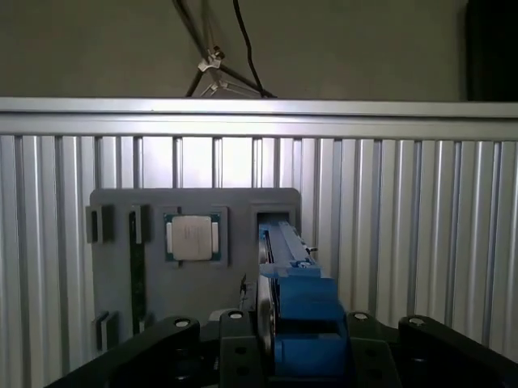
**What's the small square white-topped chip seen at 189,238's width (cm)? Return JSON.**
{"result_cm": 4.2}

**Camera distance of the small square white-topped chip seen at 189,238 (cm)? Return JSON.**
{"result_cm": 30.1}

